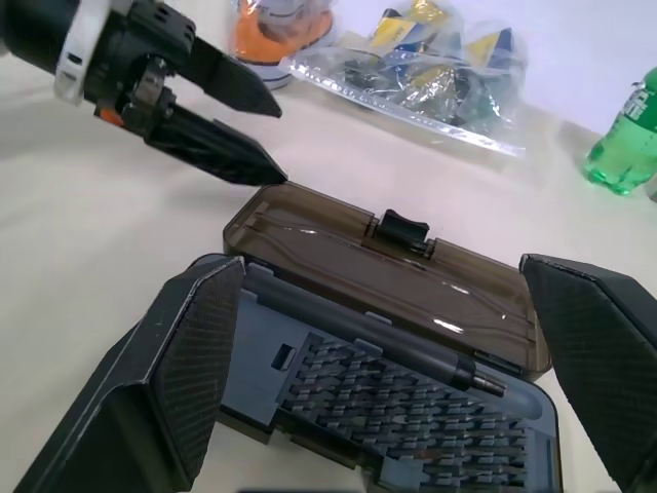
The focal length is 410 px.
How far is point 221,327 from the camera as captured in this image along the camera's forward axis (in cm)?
8.4

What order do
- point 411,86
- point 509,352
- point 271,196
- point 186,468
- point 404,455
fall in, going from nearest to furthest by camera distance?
point 186,468
point 404,455
point 509,352
point 271,196
point 411,86

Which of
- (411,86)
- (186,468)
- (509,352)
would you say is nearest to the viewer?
(186,468)

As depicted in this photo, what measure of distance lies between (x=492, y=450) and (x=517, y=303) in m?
0.11

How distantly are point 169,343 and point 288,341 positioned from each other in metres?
0.14

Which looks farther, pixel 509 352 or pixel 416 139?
pixel 416 139

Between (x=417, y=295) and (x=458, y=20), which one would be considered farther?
(x=458, y=20)

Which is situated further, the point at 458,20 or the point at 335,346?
the point at 458,20

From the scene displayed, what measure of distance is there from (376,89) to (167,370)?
39.9 cm

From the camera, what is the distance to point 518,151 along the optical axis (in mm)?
408

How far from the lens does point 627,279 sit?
0.07 m

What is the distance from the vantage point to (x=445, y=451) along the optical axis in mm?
175

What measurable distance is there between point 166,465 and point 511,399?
18.9 cm

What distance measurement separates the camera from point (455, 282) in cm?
27.1

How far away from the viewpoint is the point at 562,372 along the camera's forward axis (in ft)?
0.28

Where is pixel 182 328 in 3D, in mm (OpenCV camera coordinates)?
(-24, 13, 66)

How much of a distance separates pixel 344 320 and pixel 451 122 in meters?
0.28

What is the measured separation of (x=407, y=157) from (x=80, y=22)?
0.30m

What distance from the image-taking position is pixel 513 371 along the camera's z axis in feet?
0.75

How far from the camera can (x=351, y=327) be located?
0.675 ft

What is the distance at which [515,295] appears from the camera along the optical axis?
27.0cm

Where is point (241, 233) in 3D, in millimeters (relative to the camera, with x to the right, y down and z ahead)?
(-54, -9, 260)

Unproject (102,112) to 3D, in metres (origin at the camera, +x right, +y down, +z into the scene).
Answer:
(-0.114, -0.069, 0.202)
